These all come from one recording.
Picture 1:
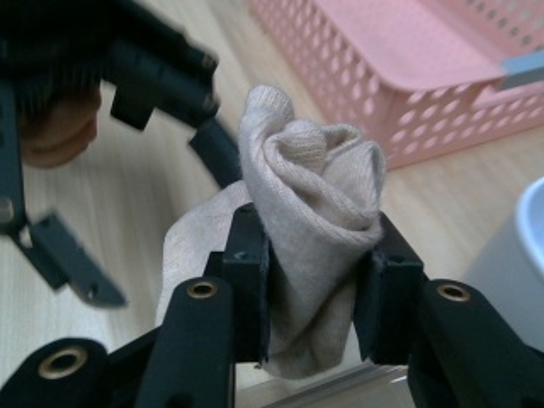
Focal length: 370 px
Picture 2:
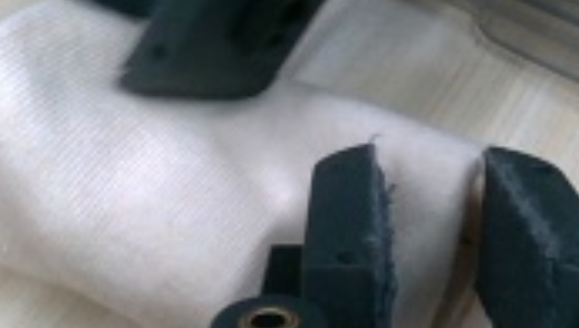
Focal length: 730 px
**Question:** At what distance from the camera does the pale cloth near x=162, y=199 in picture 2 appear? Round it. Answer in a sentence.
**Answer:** The pale cloth near x=162, y=199 in picture 2 lies at roughly 10 centimetres from the camera.

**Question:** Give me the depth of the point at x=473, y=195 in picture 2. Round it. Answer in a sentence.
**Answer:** As far as I can tell, the point at x=473, y=195 in picture 2 is 9 centimetres from the camera.

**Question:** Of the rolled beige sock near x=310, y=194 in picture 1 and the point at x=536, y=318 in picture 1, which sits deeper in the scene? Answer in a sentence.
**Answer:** Between the rolled beige sock near x=310, y=194 in picture 1 and the point at x=536, y=318 in picture 1, the one lying at greater depth is the point at x=536, y=318 in picture 1.

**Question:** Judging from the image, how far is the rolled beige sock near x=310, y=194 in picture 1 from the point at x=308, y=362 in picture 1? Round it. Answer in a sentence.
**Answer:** Measured in 3D, the distance from the rolled beige sock near x=310, y=194 in picture 1 to the point at x=308, y=362 in picture 1 is 4 centimetres.

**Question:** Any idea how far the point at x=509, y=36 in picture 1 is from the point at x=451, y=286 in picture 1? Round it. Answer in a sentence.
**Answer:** The distance separating the point at x=509, y=36 in picture 1 and the point at x=451, y=286 in picture 1 is roughly 35 centimetres.

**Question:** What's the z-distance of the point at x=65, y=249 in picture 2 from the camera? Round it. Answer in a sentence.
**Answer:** The range from the camera to the point at x=65, y=249 in picture 2 is 9 centimetres.

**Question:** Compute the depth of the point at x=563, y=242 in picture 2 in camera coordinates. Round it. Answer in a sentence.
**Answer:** The point at x=563, y=242 in picture 2 has a depth from the camera of 7 centimetres.

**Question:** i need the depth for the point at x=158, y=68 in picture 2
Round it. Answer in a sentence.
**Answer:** The point at x=158, y=68 in picture 2 is at a depth of 10 centimetres.

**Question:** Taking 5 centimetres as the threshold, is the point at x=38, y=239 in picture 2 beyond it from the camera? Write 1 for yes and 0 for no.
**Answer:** 1

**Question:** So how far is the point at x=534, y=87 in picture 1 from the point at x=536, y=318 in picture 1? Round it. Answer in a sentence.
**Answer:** Going straight from the point at x=534, y=87 in picture 1 to the point at x=536, y=318 in picture 1 covers 16 centimetres.

